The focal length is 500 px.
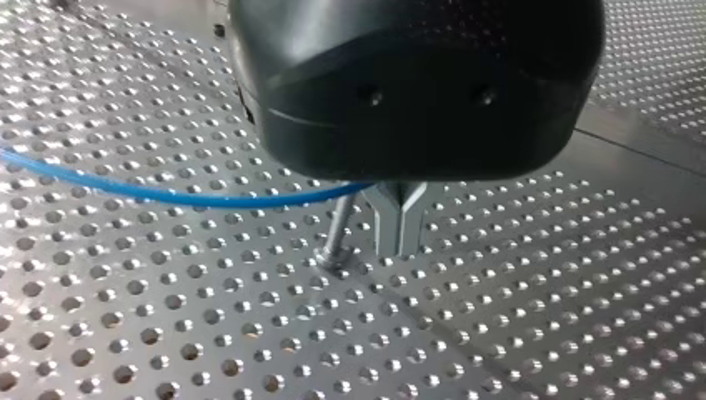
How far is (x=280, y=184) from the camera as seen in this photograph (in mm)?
312

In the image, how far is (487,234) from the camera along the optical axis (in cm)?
32.3

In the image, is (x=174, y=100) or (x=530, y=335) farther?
(x=174, y=100)

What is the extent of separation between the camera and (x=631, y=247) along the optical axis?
34.6 cm

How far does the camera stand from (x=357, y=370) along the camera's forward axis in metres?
0.243

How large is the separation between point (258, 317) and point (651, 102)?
0.441 metres

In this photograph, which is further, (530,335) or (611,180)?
(611,180)

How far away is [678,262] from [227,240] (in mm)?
298

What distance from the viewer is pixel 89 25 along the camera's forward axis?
1.259 feet

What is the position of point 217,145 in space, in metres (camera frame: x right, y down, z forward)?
(-0.091, -0.045, 0.325)

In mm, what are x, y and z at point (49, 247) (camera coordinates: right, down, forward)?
(-154, 16, 253)

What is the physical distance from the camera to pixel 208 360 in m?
0.231

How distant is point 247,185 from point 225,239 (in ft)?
0.140

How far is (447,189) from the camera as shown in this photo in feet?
1.130

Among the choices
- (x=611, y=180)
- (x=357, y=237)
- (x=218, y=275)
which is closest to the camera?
(x=218, y=275)

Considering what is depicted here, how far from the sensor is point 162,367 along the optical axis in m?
0.229

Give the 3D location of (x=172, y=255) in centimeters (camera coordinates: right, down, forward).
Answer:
(-9.7, 2.1, 26.3)

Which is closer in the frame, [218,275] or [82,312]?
[82,312]

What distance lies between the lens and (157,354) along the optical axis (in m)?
0.229

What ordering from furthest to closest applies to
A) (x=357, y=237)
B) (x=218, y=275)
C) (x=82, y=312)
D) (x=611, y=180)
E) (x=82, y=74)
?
(x=611, y=180)
(x=82, y=74)
(x=357, y=237)
(x=218, y=275)
(x=82, y=312)

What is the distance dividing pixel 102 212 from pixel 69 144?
64 millimetres

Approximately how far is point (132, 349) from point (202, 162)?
0.125 m

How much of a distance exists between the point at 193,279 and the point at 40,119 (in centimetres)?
15.6
